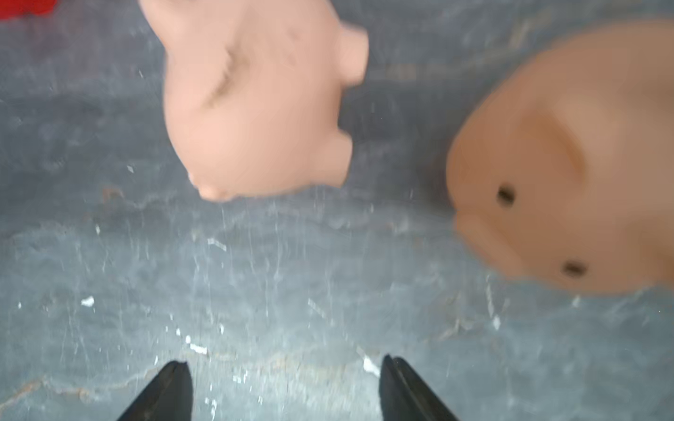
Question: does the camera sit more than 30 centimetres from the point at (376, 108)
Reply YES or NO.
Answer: NO.

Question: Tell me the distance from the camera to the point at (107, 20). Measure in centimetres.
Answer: 22.8 centimetres.

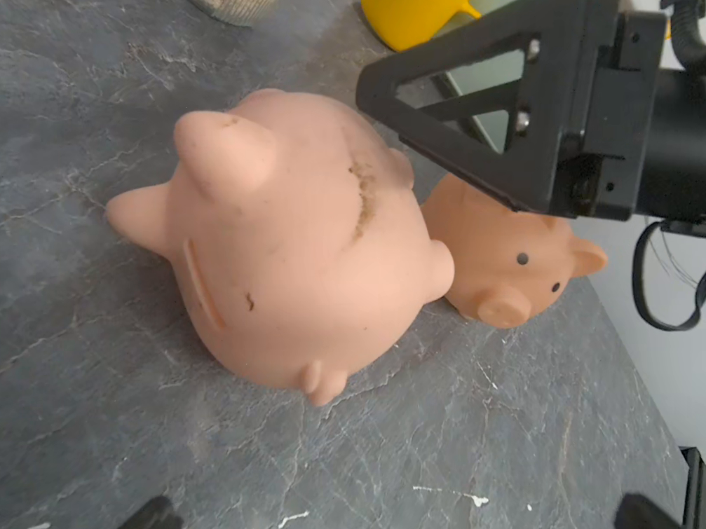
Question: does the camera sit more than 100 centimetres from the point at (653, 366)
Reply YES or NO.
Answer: NO.

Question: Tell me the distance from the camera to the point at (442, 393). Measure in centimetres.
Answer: 30.8 centimetres.

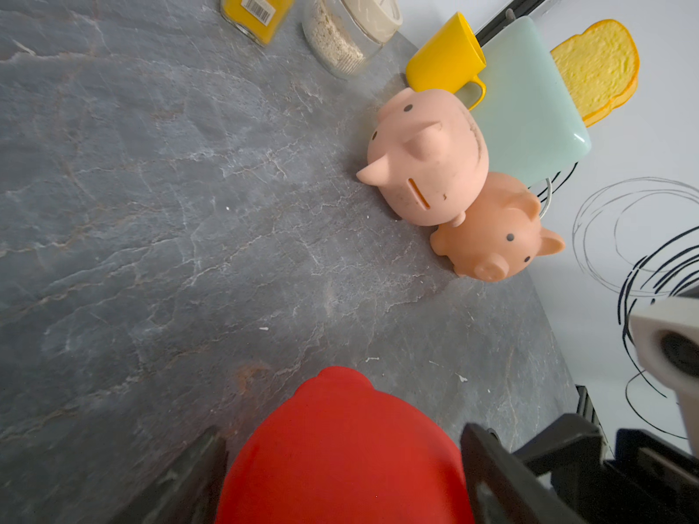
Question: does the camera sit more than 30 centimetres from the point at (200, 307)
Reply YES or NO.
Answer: NO.

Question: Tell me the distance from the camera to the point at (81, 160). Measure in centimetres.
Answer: 13.3 centimetres.

